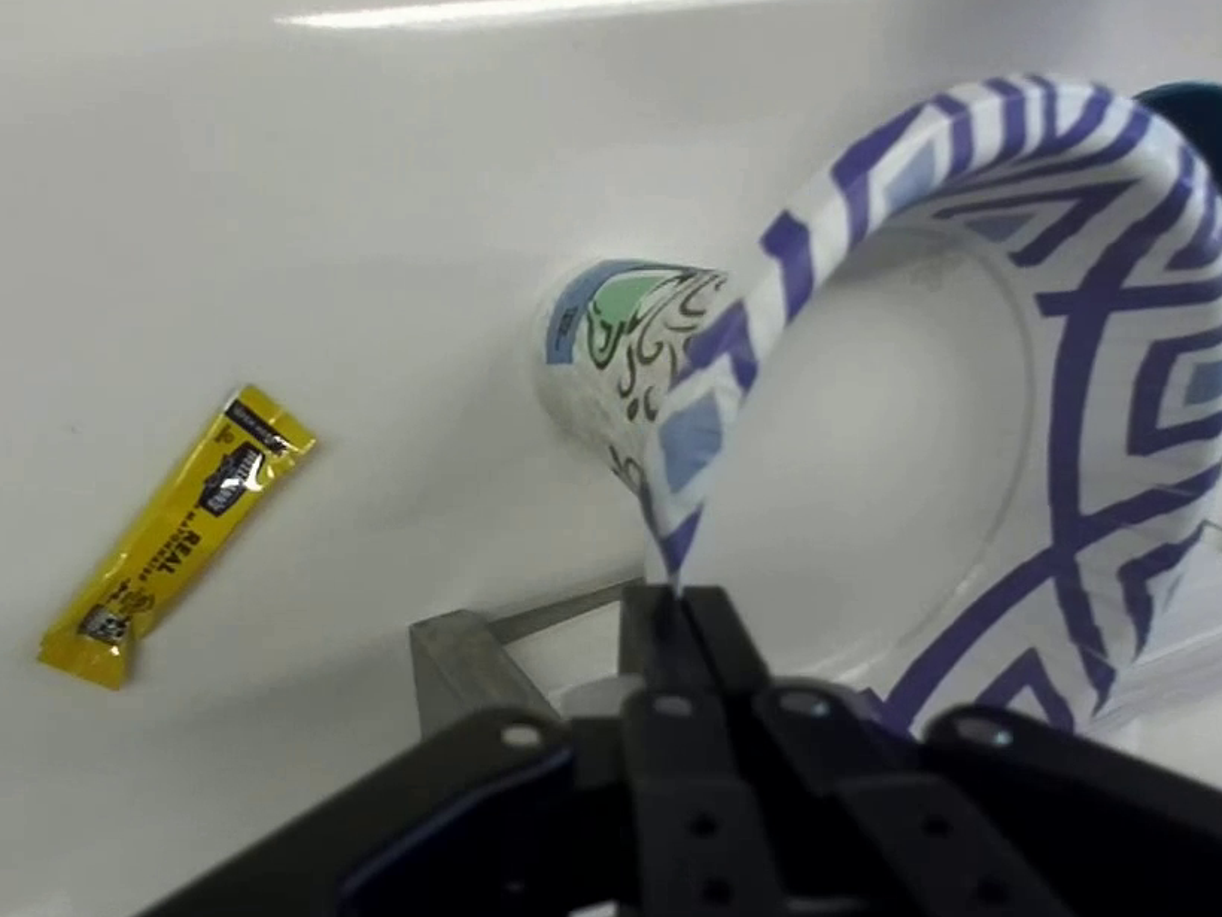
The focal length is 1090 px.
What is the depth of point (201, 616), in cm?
36.5
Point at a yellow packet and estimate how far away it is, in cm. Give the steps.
Location: (176, 536)
Edges: (67, 674), (284, 409)
Span in the image = √((284 − 67)² + (674 − 409)²) = 343 px
Physical span ≈ 11.0 cm
Depth = focal length × physical span / span in the image = 1090 × 11.0 / 343 = 35.0 cm
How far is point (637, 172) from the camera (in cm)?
36.2
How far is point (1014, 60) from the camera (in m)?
0.407
